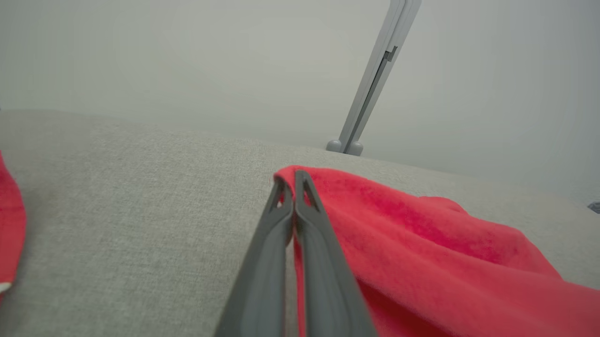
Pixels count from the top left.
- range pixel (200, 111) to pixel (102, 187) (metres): 0.436
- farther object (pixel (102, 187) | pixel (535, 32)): pixel (535, 32)
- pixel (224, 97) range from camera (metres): 0.576
